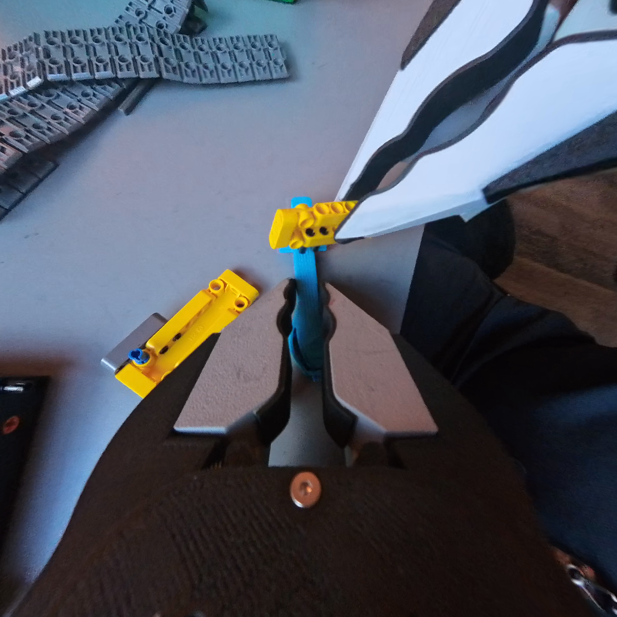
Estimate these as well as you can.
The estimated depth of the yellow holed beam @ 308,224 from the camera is 4.7 inches.
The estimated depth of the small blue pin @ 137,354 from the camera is 4.5 inches.
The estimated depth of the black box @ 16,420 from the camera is 4.5 inches.
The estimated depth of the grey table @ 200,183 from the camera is 6.4 inches.
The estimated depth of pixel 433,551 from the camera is 1.7 inches.
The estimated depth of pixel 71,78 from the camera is 5.9 inches.
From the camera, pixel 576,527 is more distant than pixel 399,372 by 2.0 inches.
